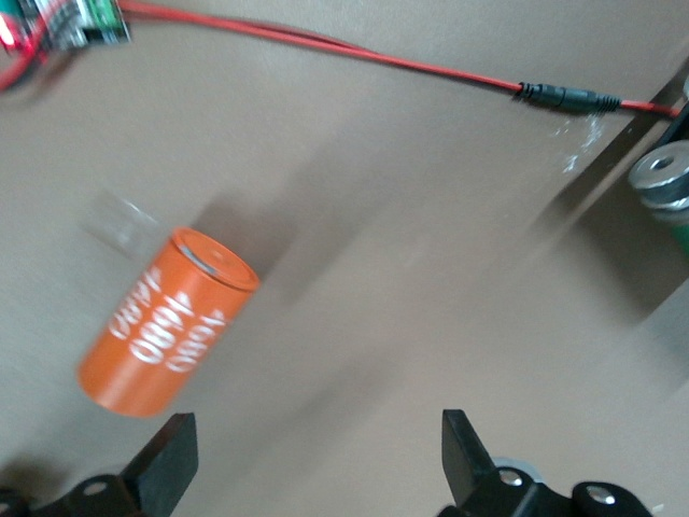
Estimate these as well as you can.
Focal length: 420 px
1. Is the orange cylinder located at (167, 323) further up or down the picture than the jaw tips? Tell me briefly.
In the picture, the orange cylinder located at (167, 323) appears further up.
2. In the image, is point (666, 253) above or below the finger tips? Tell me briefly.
In the image, point (666, 253) is above the finger tips.
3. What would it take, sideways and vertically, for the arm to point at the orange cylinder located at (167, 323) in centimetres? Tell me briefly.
Adjust 6.7 cm left and 3.5 cm up.
